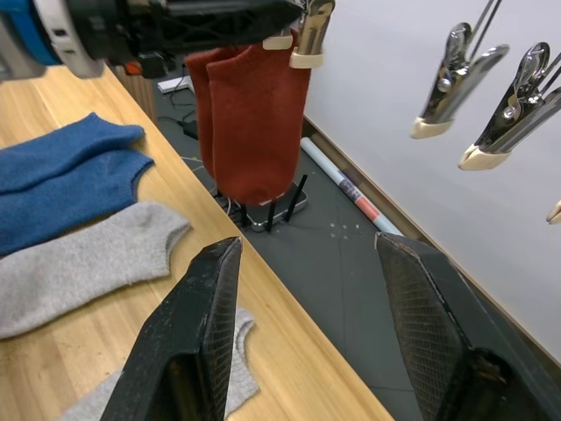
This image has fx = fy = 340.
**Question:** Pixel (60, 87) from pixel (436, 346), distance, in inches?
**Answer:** 23.0 in

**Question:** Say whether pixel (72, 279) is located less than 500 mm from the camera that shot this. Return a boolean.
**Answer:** true

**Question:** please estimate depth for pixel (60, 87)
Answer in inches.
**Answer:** 19.2 in

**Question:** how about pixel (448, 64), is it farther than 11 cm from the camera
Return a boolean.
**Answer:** true

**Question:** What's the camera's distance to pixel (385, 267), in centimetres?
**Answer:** 10.0 cm

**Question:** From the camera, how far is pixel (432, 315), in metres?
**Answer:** 0.067 m

